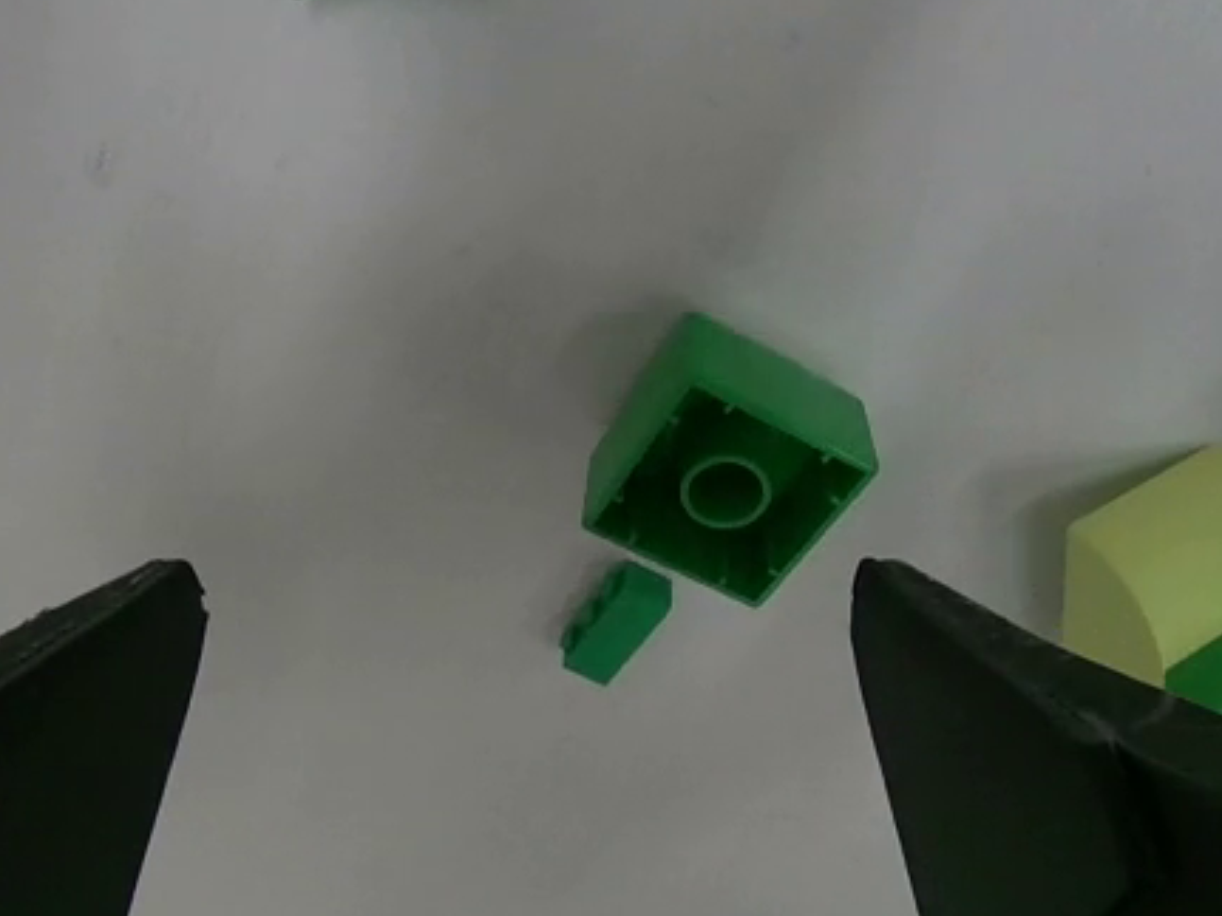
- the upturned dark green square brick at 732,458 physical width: 35 mm
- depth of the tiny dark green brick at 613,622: 200 mm
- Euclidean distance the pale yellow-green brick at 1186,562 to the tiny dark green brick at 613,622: 92 mm
